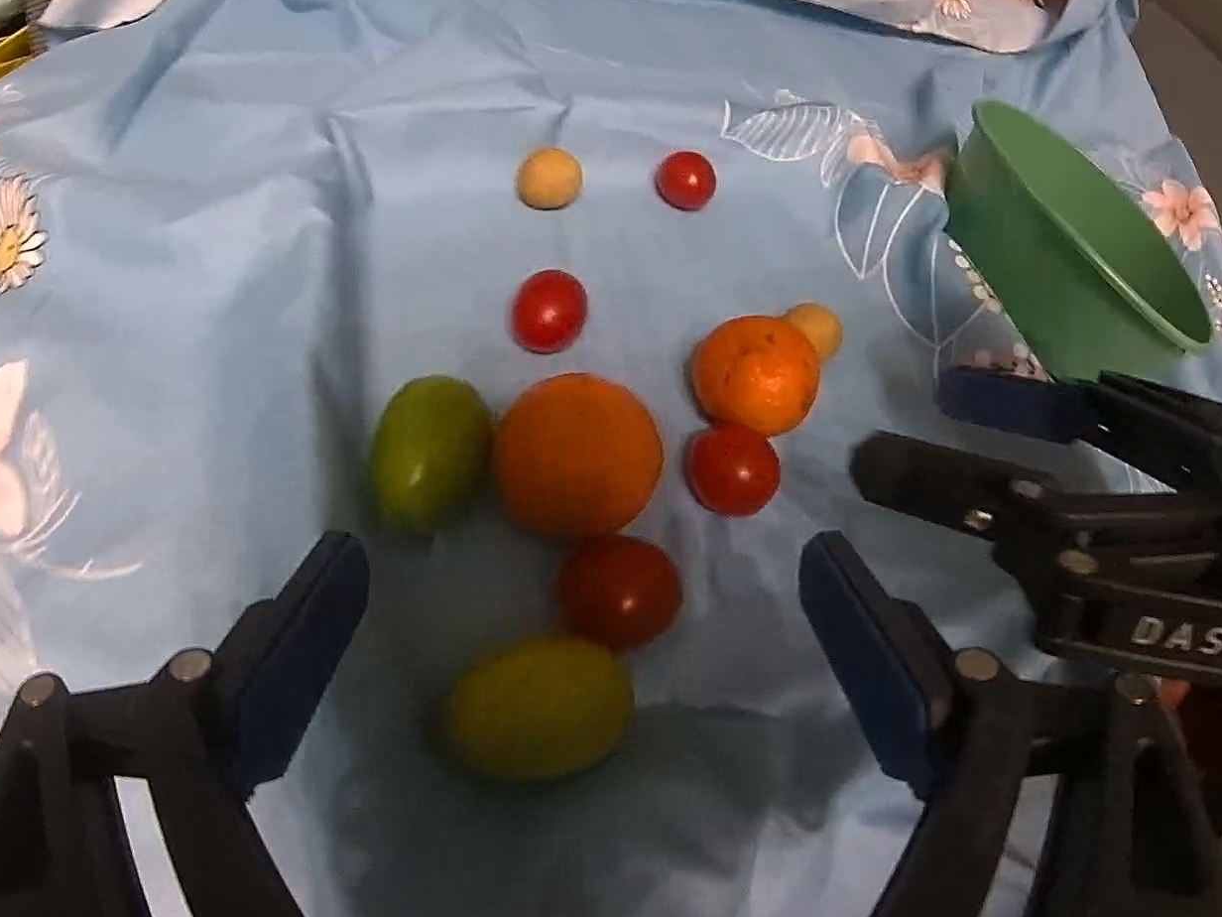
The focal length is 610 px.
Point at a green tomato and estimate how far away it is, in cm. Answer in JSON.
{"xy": [428, 449], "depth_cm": 14.9}
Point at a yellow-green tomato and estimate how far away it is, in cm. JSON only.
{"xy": [539, 707], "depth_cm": 11.6}
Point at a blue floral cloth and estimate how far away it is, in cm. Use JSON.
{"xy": [213, 145], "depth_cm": 20.9}
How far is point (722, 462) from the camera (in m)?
0.18
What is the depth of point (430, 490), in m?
0.15
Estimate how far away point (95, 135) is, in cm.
21.7
